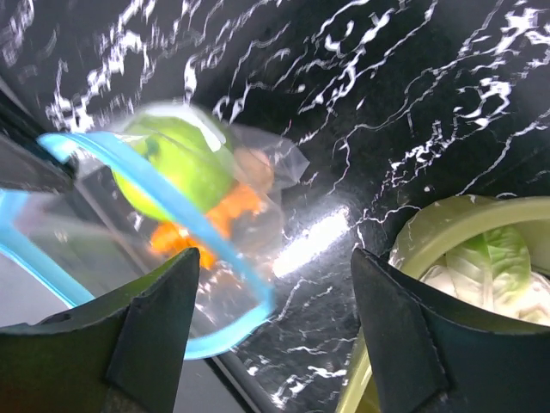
1. Which is the more faraway one, the point at [379, 47] or the point at [128, 155]?
point at [379, 47]
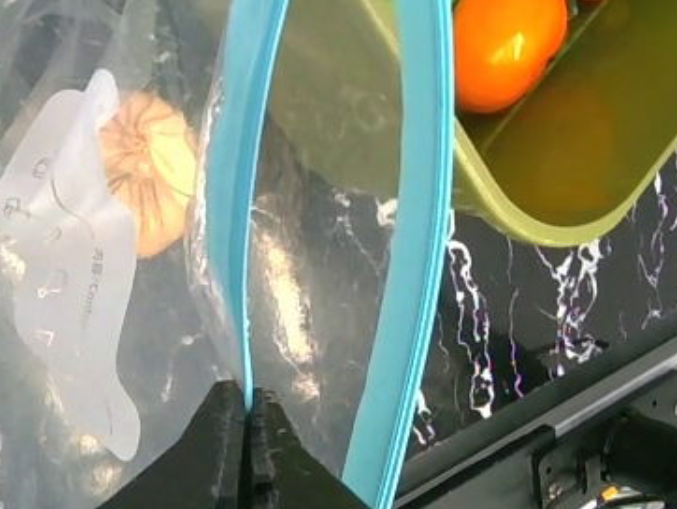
2. Which is the more faraway one, the point at [324, 96] or the point at [423, 446]?
point at [423, 446]
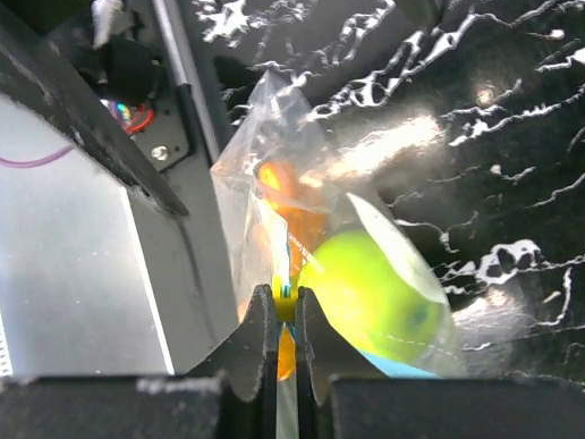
3. Which is the more faraway one, the point at [539, 13] or the point at [238, 24]?
point at [238, 24]
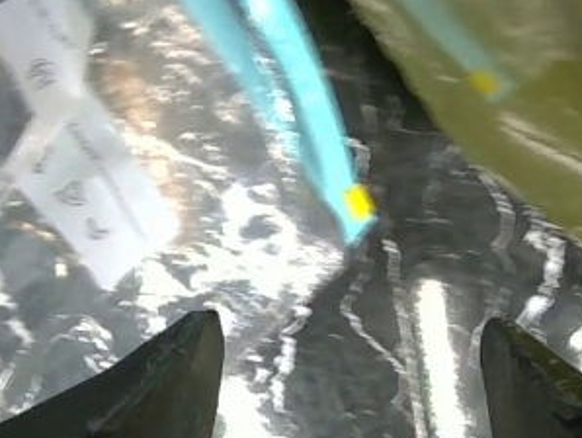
4. Which is the more faraway one, the point at [473, 362] or the point at [2, 392]?
point at [473, 362]
